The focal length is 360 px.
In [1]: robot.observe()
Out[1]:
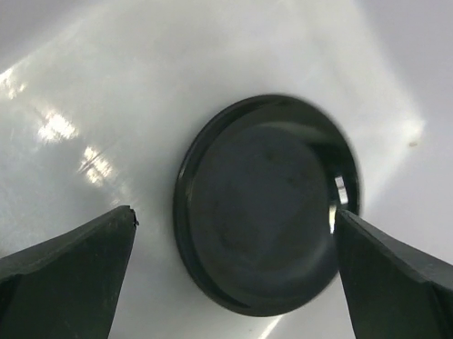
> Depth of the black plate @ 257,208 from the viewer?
0.243 metres
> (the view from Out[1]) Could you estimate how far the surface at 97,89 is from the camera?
0.206 metres
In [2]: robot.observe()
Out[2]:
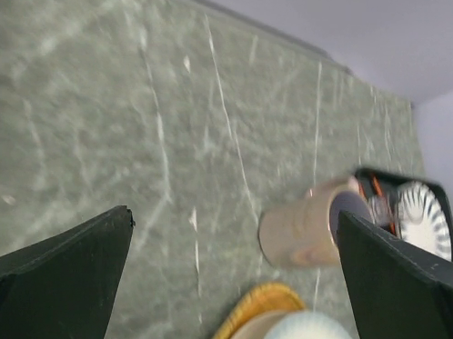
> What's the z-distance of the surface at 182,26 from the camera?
0.467 metres
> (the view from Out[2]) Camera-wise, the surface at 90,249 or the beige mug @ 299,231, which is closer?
the surface at 90,249
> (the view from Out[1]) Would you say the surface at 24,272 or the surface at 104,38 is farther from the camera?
the surface at 104,38
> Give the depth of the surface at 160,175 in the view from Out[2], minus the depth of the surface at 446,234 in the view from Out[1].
0.153 metres
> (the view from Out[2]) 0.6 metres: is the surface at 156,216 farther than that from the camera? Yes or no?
no
